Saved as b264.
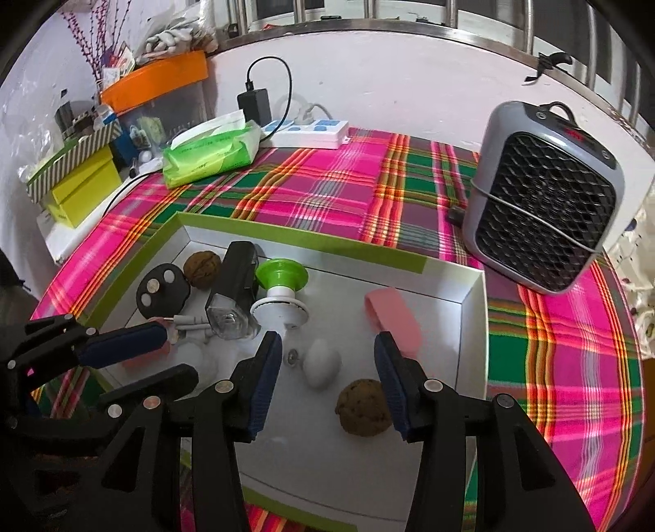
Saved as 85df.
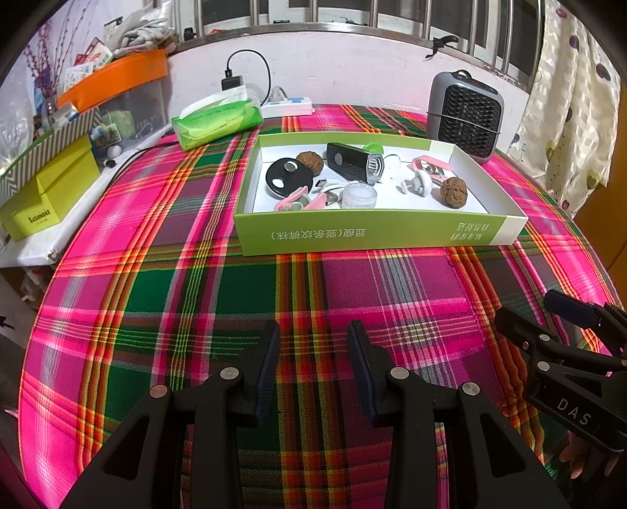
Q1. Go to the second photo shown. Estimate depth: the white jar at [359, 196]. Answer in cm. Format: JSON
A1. {"result_cm": 17.4}

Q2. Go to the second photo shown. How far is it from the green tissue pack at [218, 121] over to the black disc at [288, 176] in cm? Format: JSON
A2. {"result_cm": 21.3}

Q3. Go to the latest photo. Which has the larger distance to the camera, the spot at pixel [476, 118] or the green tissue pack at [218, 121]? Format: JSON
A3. {"result": "green tissue pack at [218, 121]"}

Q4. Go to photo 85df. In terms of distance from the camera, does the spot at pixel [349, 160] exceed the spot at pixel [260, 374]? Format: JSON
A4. {"result": true}

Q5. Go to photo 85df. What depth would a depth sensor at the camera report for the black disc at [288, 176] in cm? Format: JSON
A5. {"result_cm": 19.4}

